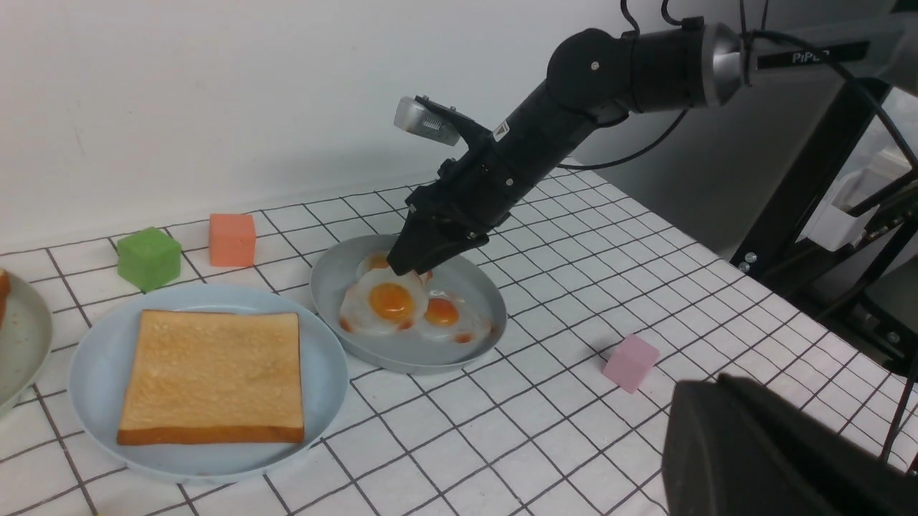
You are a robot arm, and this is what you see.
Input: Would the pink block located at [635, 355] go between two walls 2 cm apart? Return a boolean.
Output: False
